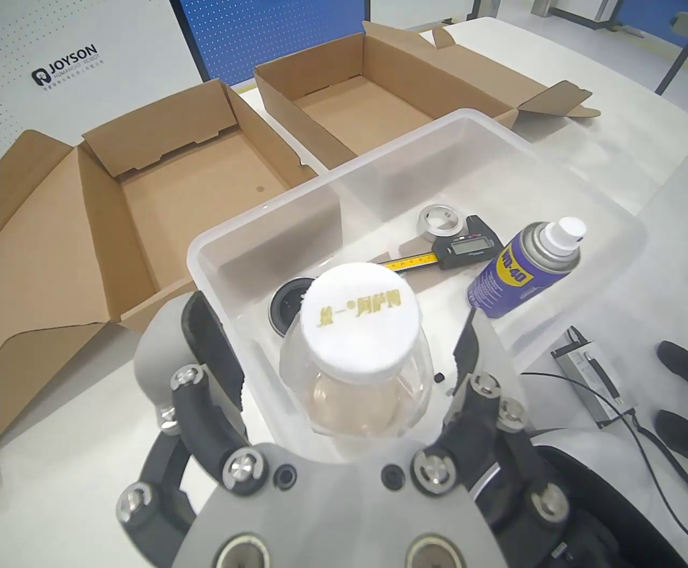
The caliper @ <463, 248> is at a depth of 0.267 m.
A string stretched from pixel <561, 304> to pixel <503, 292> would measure 0.101 m.
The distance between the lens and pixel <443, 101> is 0.373 m.
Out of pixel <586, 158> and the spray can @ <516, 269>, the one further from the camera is pixel <586, 158>.
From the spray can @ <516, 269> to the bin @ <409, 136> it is 0.149 m.
